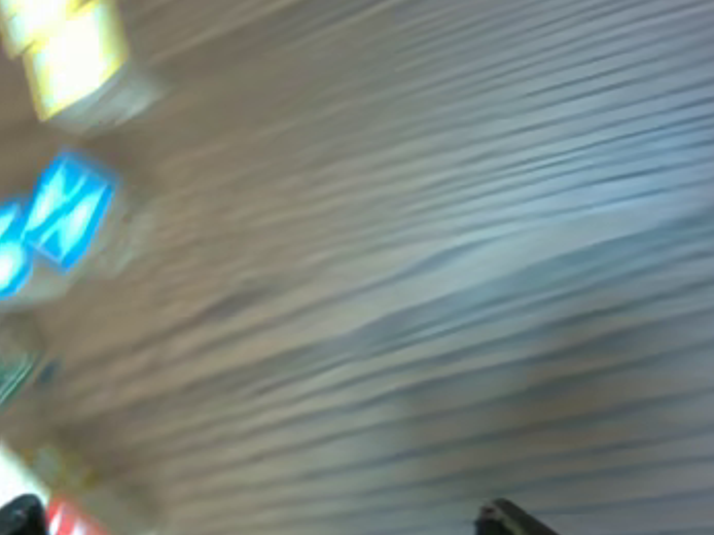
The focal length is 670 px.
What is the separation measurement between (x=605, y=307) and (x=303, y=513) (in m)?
0.12

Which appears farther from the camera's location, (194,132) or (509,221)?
(194,132)

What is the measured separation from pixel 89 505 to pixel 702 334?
0.20m

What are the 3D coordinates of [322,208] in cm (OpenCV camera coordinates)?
(-1.3, -2.0, 22.7)

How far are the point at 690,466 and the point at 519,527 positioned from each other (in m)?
0.13

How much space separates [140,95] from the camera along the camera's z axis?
9.66 inches

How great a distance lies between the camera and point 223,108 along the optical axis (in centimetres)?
24.0

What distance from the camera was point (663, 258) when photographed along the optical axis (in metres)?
0.20

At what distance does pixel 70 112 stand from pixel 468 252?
5.69 inches

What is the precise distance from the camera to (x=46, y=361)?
25.7 centimetres

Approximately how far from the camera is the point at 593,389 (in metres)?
0.20

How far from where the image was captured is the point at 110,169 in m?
0.25

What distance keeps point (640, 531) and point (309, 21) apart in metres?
0.19

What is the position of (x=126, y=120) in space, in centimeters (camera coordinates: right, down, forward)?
(-9.0, -5.7, 25.2)

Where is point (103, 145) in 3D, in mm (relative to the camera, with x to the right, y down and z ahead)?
(-100, -49, 255)

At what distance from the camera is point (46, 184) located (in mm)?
224

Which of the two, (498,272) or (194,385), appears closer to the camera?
(498,272)

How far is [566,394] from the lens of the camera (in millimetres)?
203

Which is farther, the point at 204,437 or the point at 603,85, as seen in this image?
the point at 204,437

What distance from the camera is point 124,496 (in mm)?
243

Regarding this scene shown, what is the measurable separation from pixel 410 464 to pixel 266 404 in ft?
0.17
